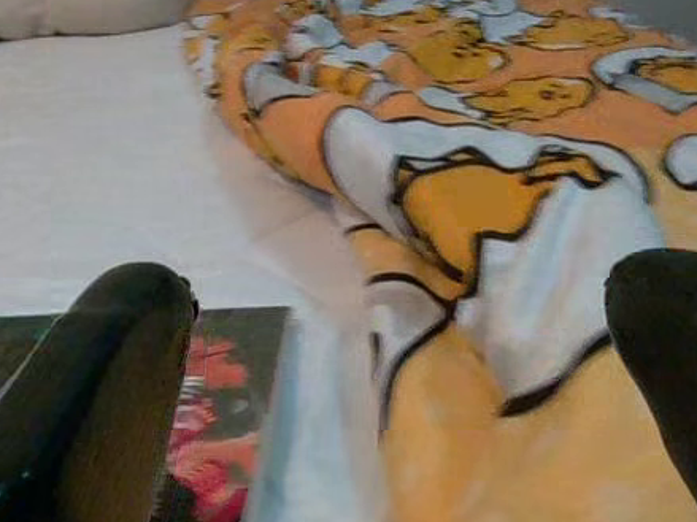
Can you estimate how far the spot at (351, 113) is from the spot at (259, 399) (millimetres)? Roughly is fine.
174
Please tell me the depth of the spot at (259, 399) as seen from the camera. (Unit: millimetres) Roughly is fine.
285
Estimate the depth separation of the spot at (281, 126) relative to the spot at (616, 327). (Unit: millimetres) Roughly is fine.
325
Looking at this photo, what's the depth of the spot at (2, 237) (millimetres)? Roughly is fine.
476
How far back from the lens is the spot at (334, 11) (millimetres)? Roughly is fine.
1024
